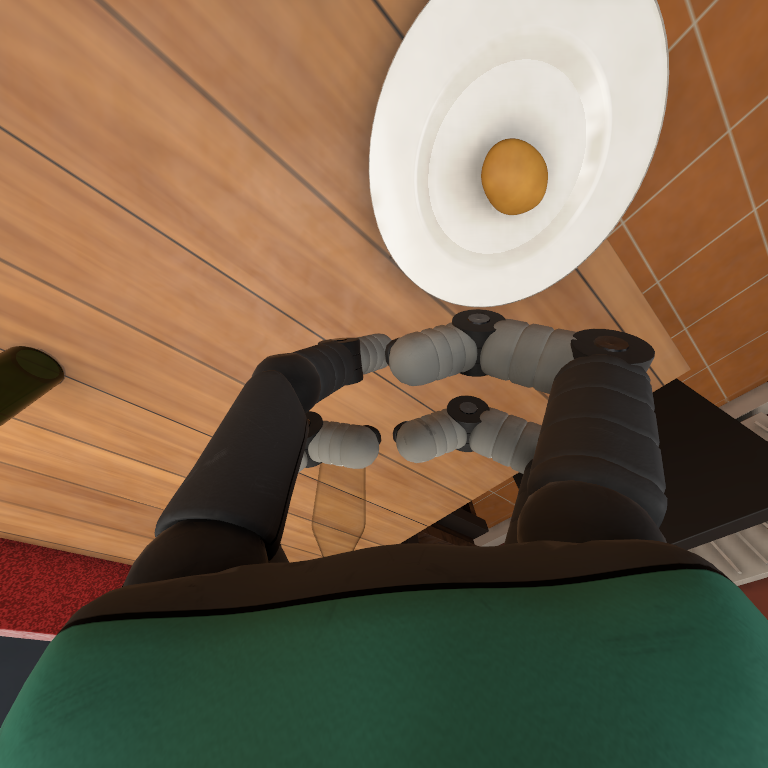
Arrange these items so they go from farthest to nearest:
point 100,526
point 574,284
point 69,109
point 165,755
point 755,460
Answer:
1. point 100,526
2. point 755,460
3. point 574,284
4. point 69,109
5. point 165,755

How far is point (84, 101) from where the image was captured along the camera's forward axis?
0.244m

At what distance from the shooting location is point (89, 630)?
30 mm

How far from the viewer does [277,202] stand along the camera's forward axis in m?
0.293

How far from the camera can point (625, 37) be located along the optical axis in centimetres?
22.7

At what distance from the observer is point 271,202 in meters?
0.293

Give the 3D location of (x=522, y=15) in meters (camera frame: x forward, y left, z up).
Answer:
(0.218, -0.102, 0.271)

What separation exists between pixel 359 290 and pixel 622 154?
0.277 meters

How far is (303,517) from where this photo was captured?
638 millimetres

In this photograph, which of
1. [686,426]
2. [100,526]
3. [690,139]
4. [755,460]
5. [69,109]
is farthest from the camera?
[690,139]

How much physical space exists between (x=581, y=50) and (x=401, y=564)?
37.5cm

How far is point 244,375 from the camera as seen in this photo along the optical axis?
41.3 centimetres

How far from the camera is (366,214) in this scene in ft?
0.995

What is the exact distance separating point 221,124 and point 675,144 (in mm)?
1309

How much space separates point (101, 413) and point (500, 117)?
2.019 feet

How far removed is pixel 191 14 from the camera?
220 millimetres

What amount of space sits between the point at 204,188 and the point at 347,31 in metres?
0.175

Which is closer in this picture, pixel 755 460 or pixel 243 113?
pixel 243 113

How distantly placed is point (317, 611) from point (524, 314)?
0.412 metres

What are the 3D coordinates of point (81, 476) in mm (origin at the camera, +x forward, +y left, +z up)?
(521, 530, -162)

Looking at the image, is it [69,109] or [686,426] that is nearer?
[69,109]

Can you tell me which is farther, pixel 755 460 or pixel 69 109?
pixel 755 460

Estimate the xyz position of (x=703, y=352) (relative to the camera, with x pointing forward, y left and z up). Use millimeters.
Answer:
(1375, -1479, 146)
